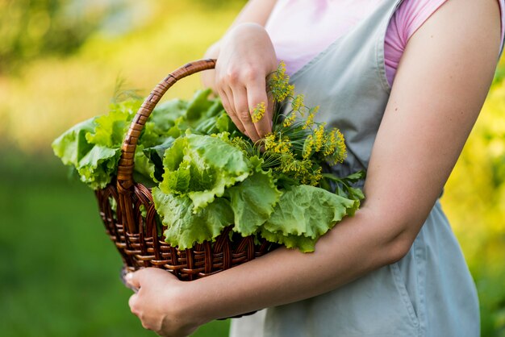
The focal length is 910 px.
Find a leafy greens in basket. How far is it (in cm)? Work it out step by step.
Position in the image: (224, 168)
Edge pixels: (55, 141), (362, 194)
Apparent span = √((362 - 55)² + (194 - 141)²) = 312 px
Real span ≈ 34.8 cm
Depth = focal length × real span / apparent span = 910 × 34.8 / 312 = 101.5 cm
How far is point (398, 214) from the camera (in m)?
0.995
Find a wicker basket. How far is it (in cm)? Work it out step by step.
Position in the image: (143, 211)
Edge pixels: (136, 113), (185, 279)
Apparent span = √((185 - 136)² + (279 - 113)²) = 173 px
Real span ≈ 20.0 cm
Depth = focal length × real span / apparent span = 910 × 20.0 / 173 = 105.2 cm
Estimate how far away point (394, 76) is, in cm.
103.7
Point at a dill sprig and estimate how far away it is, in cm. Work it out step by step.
Position in the image: (294, 135)
Edge pixels: (268, 79), (318, 184)
Apparent span = √((318 - 268)² + (184 - 79)²) = 116 px
Real span ≈ 13.2 cm
Depth = focal length × real span / apparent span = 910 × 13.2 / 116 = 103.6 cm
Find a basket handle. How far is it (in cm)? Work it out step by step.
Position in the image: (146, 114)
Edge pixels: (117, 186), (196, 60)
Apparent span = √((196 - 117)² + (186 - 60)²) = 149 px
Real span ≈ 17.1 cm
Depth = focal length × real span / apparent span = 910 × 17.1 / 149 = 104.4 cm
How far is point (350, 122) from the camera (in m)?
1.063
